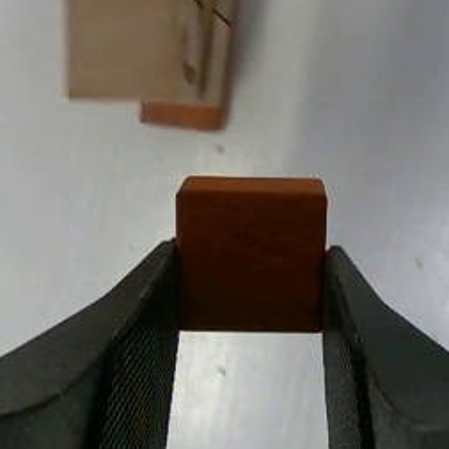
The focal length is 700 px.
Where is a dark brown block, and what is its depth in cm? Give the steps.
Location: (249, 233)
Edge pixels: (249, 331), (252, 180)
Size in pixels = √((252 − 249)² + (331 − 180)²) = 151 px
Physical size ≈ 3.1 cm
Depth = focal length × physical size ÷ size in pixels = 700 × 3.1 ÷ 151 = 14.4 cm
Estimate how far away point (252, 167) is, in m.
0.268
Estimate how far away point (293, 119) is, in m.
0.265
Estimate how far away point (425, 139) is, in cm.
26.2
